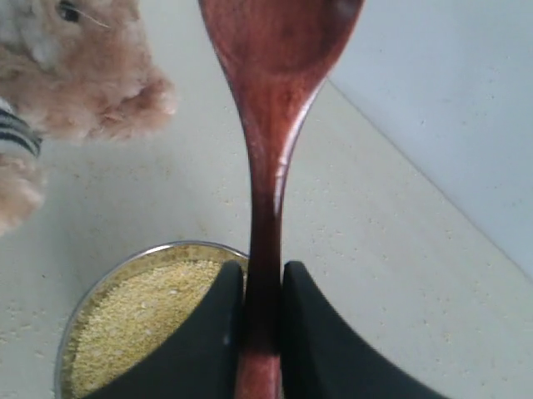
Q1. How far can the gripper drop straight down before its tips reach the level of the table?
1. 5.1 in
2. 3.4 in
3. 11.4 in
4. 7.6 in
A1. 4.

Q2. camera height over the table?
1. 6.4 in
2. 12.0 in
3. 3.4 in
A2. 2.

